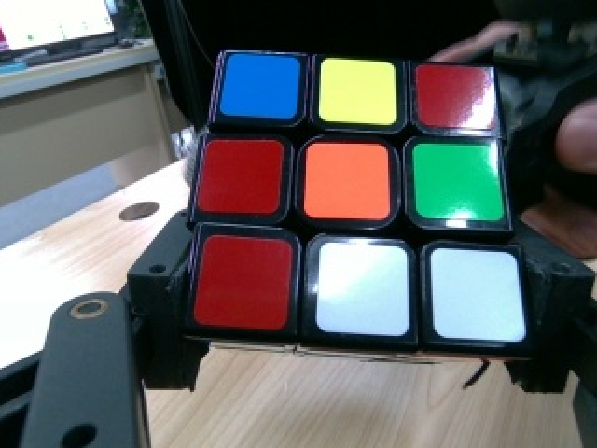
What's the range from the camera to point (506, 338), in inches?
Depth: 2.9 inches.
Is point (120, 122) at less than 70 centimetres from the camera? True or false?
false
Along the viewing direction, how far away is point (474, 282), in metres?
Looks like 0.076 metres.
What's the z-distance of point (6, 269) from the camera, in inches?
Roughly 16.2 inches.
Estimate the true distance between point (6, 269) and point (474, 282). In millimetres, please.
About 473 millimetres, straight-line.
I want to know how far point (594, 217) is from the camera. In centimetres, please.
About 16.2 centimetres.
